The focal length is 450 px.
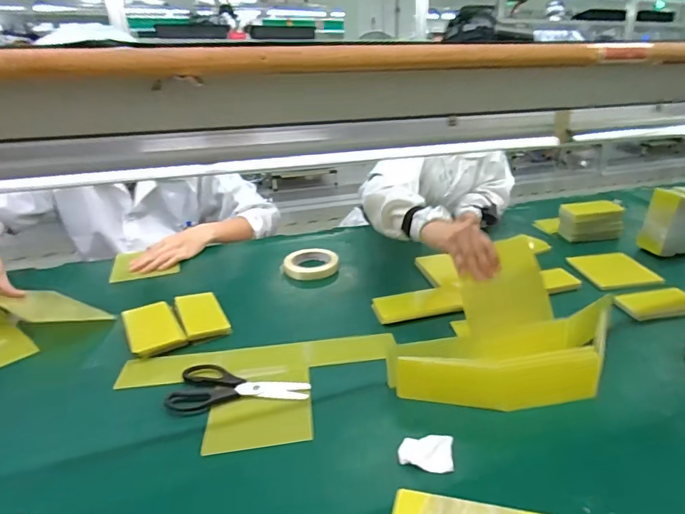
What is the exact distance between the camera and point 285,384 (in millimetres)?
658

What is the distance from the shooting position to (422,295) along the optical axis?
2.695ft

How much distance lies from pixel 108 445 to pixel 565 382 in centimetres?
60.3

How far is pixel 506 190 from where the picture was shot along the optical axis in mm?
1236

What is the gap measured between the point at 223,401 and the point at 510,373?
0.397 m

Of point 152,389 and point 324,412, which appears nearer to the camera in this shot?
point 324,412

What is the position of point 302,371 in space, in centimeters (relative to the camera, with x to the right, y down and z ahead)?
(-5.7, 17.1, 68.8)

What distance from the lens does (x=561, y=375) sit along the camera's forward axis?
602 mm

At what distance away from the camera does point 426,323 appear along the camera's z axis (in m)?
0.794

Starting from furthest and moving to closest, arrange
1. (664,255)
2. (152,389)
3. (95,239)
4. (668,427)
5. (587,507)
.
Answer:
(95,239) → (664,255) → (152,389) → (668,427) → (587,507)

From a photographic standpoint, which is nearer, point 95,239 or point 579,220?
point 579,220

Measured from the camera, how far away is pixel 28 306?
0.847 meters

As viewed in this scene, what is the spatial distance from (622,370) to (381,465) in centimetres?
41.7

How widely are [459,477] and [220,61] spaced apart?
0.481 meters

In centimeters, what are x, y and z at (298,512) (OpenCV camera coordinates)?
(-4.6, 28.0, 50.6)

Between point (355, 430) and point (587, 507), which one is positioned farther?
point (355, 430)

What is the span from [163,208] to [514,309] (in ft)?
2.957

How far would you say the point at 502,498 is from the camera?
0.483m

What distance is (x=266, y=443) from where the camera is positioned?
57.7 cm

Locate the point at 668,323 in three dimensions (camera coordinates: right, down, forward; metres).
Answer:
(0.576, 0.116, 0.748)

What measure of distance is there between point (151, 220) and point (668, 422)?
114.7 centimetres

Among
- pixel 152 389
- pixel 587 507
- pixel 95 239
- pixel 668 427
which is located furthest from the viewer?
pixel 95 239

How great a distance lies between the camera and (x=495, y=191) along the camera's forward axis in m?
1.231
